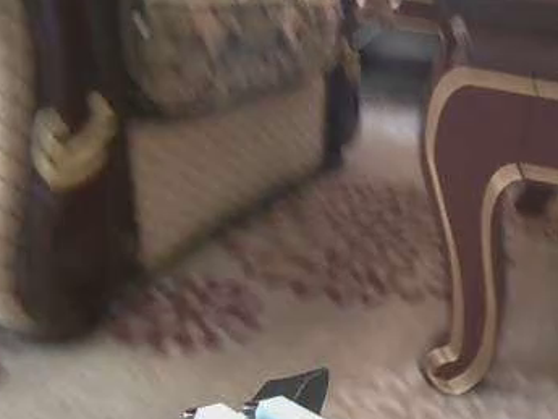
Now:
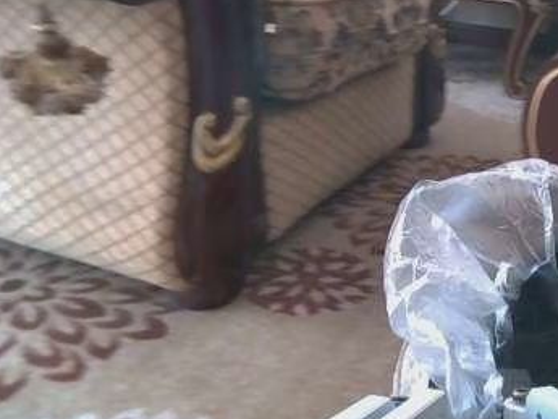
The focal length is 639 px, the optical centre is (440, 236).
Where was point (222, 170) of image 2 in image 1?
[76, 185]
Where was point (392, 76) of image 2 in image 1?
[298, 96]
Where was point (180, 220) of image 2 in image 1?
[22, 246]
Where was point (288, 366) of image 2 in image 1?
[146, 415]
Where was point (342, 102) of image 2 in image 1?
[237, 119]
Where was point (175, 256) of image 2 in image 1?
[15, 288]
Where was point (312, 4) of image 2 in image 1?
[196, 7]
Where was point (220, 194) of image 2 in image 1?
[74, 214]
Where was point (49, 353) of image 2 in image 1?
out of view
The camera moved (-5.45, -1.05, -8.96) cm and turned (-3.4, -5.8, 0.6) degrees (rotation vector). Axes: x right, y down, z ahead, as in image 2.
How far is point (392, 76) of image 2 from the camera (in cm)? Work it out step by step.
Match in image 1: (298, 96)
Lens distortion: small
Corrected for the turn = (298, 96) rotated by (3.4, 5.8, -0.6) degrees = (361, 60)
Shift in x = 361 - 392 = -31 px
Pixels from centre = 361 - 440 = -79 px
Depth = (focal length · move right - pixels from centre · move ahead) / shift = (639 · (-5.45) - (-79) · (-8.96)) / (-31) = (-3482.55 - 707.84) / (-31) = -4190.39 / (-31) = 135.2 cm
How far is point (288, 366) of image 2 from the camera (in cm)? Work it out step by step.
Match in image 1: (146, 415)
Lens distortion: small
Corrected for the turn = (146, 415) rotated by (3.4, 5.8, -0.6) degrees = (226, 371)
Shift in x = 226 - 288 = -62 px
Pixels from centre = 226 - 440 = -214 px
Depth = (focal length · move right - pixels from centre · move ahead) / shift = (639 · (-5.45) - (-214) · (-8.96)) / (-62) = (-3482.55 - 1917.44) / (-62) = -5399.99 / (-62) = 87.1 cm
